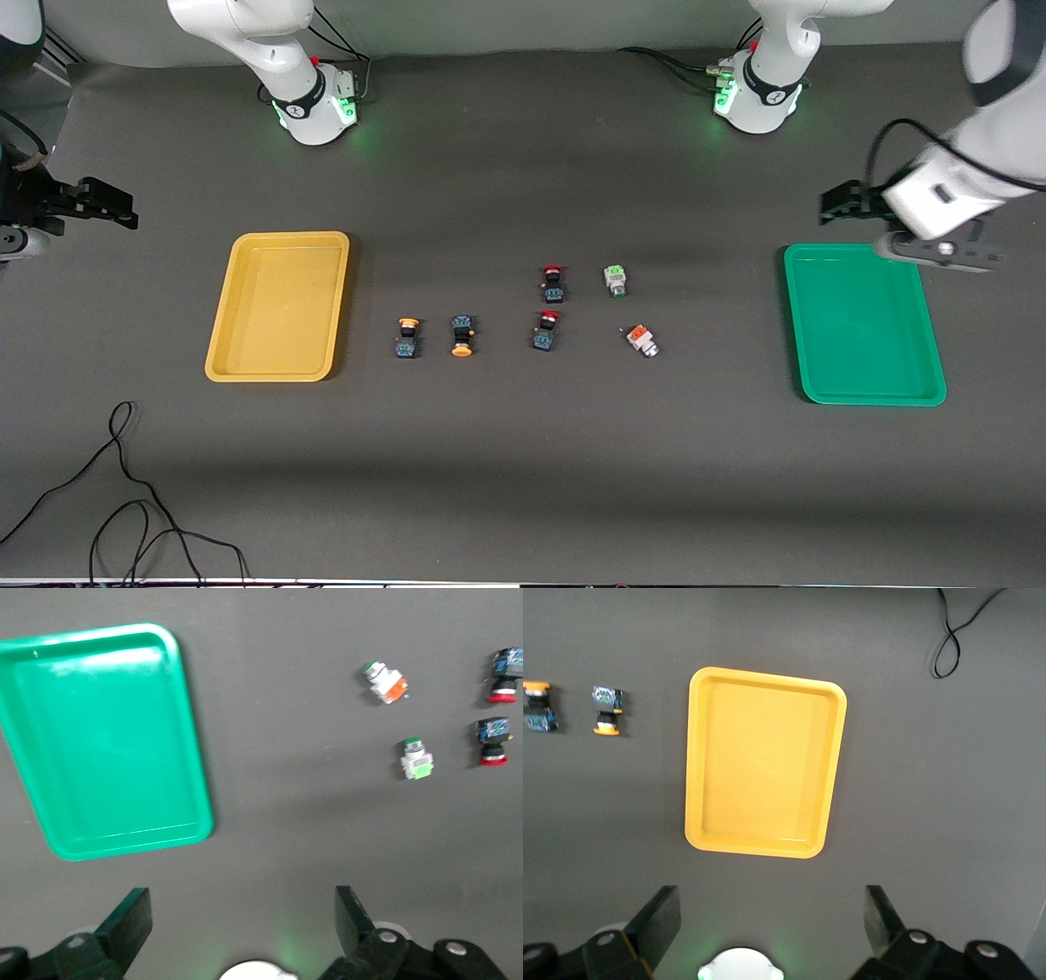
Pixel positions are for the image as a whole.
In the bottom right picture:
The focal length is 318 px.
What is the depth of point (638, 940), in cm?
11.3
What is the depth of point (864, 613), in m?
0.529
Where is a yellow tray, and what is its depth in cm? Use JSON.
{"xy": [764, 759], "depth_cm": 58.9}
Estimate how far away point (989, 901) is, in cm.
70.6
